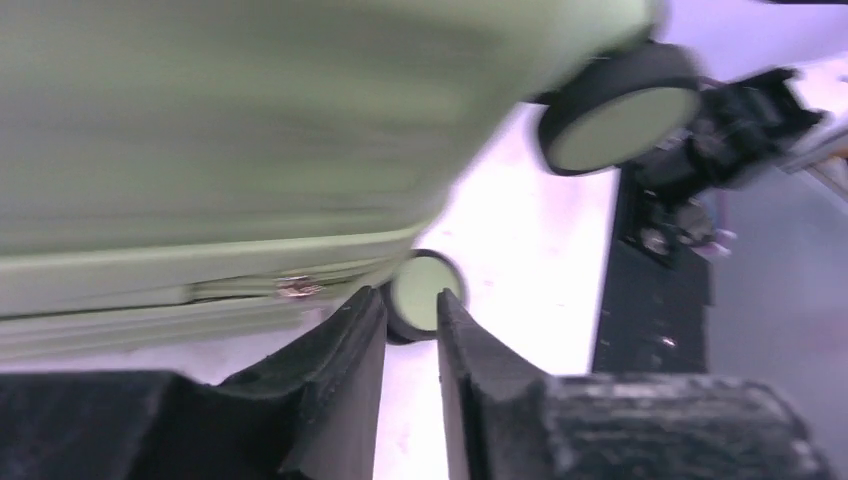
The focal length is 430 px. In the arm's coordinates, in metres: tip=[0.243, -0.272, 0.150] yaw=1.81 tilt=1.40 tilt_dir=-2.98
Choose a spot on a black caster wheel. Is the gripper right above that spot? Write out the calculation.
Black caster wheel: pixel (428, 274)
Going straight down, the gripper lands at: (317, 372)
Offset right in the picture ≈ 0.049 m
Offset up in the picture ≈ 0.054 m
Picture right, in the arm's axes = (cos(yaw), sin(yaw)) = (cos(1.81), sin(1.81)) = (-0.237, 0.972)
Picture up, in the arm's axes = (-sin(yaw), cos(yaw)) = (-0.972, -0.237)
Move = offset right · picture right + offset up · picture up = 0.049 · (-0.237, 0.972) + 0.054 · (-0.972, -0.237) = (-0.064, 0.035) m
Target = tip + move = (0.243, -0.272) + (-0.064, 0.035) = (0.179, -0.237) m
Length of the move = √((-0.064)² + 0.035²) = 0.073 m
Lined up (within 0.02 m)? 0.073 ≥ 0.02, so no
